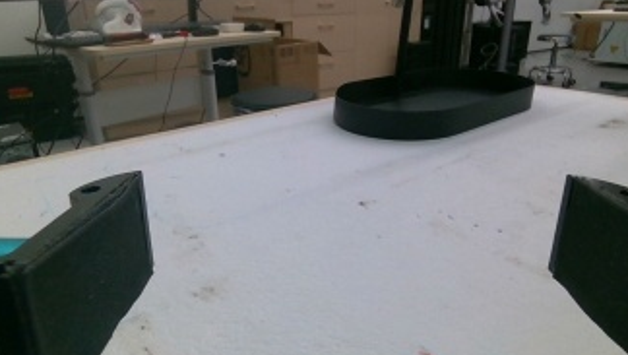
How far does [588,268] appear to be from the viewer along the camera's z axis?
3.31 inches

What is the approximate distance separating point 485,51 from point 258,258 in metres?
3.89

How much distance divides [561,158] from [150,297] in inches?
14.04

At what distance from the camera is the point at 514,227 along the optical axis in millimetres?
267

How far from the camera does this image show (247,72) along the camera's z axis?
7.929ft

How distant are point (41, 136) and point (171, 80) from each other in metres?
0.98

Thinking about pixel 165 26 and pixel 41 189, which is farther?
pixel 165 26

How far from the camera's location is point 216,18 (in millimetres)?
2374

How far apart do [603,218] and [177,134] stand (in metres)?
0.42

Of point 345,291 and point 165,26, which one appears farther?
point 165,26

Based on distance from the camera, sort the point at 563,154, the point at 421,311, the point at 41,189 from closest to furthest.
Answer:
the point at 421,311 → the point at 41,189 → the point at 563,154

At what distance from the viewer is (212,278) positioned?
8.76 inches

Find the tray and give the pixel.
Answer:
(435,107)

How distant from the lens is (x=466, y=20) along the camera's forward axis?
115.60 inches

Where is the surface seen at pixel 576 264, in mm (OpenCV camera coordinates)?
(54, 18, 88)

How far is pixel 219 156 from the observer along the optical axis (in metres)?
0.39

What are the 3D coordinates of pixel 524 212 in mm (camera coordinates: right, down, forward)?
(143, 24, 287)

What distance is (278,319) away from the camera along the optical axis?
0.20 meters
